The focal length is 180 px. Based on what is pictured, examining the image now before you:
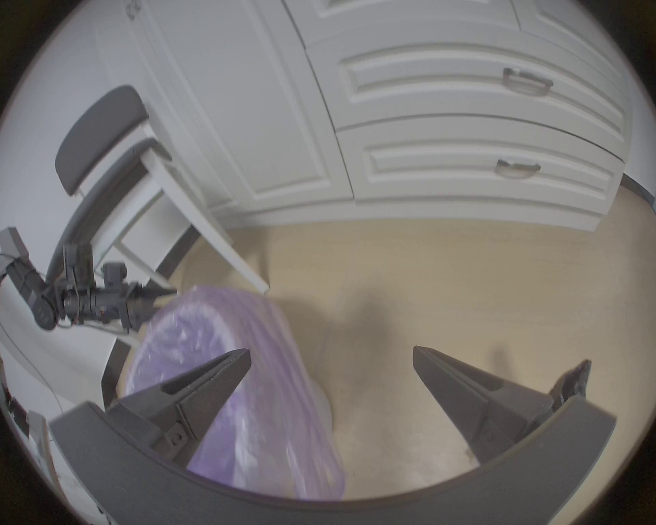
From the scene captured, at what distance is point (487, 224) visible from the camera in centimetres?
36.0

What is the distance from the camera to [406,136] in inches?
11.63

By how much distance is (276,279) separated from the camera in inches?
19.53

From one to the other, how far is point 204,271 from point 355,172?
2.378ft

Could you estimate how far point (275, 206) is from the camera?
592 millimetres

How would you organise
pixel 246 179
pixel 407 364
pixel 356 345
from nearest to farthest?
pixel 407 364 → pixel 356 345 → pixel 246 179

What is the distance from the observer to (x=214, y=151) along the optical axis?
452 millimetres

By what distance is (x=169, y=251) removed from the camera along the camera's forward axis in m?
0.800

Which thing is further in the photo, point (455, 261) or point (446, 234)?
point (446, 234)

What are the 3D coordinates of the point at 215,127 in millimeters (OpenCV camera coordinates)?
(-325, -391, 377)

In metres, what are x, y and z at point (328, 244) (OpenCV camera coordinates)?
(0.004, -0.052, 0.512)

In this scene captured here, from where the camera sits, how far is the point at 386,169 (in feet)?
1.216

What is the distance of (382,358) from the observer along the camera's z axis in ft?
0.930

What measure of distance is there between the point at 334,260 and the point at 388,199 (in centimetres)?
21.6

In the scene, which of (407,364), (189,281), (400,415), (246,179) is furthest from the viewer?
(189,281)

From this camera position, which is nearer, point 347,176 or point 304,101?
point 304,101

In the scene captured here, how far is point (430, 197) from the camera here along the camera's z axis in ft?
1.271

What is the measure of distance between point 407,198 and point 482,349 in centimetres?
37.5

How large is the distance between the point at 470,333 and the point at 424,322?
89 mm

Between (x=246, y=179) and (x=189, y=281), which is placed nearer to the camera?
(x=246, y=179)

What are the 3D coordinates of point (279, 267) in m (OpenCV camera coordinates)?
(-0.144, 0.013, 0.522)

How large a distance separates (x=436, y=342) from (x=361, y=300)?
16.9 cm

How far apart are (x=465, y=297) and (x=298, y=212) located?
1.755 ft
